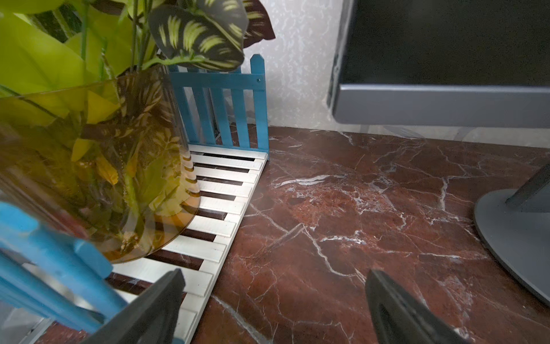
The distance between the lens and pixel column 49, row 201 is 16 cm.
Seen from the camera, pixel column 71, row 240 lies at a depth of 8 cm.
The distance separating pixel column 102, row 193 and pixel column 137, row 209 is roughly 4 cm.
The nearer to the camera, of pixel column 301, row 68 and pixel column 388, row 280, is pixel column 388, row 280.
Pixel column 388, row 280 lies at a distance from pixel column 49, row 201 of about 24 cm.
